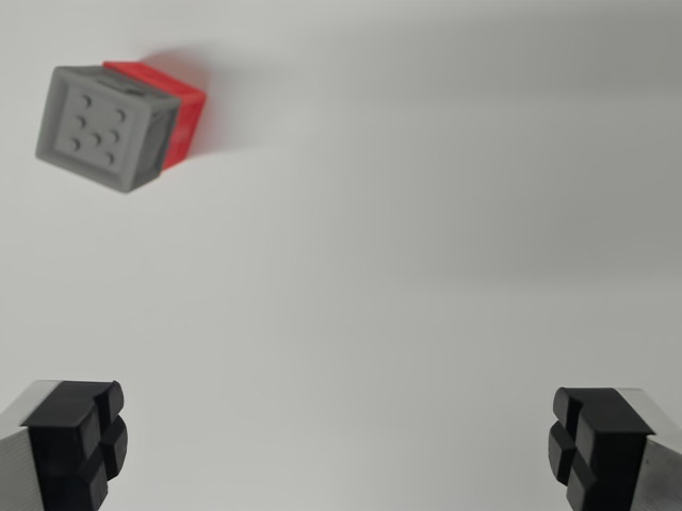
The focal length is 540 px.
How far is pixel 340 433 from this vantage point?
487mm

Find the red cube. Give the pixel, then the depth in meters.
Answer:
[181, 112], 0.355 meters

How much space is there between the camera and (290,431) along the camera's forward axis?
48.8 centimetres

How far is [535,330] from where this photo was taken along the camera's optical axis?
1.469ft

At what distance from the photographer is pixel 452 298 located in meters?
0.441

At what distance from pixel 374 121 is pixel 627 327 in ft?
0.870

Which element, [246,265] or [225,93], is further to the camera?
[246,265]

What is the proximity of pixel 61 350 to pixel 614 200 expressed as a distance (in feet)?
1.541

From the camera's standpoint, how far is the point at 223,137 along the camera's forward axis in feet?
1.329

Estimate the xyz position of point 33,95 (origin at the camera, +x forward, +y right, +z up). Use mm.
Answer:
(400, -233, 119)

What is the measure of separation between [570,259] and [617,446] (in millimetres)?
362

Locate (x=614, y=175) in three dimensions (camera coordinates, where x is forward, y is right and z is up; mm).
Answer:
(405, 197, 61)

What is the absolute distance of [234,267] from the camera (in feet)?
1.439

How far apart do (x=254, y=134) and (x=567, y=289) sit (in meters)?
0.274

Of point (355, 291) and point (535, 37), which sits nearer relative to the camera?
point (535, 37)

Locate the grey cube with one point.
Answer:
(101,128)

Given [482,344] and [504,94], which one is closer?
[504,94]

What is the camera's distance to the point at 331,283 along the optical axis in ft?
1.444

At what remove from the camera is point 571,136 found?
397mm

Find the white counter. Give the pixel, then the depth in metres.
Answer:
(426, 234), 0.424 metres
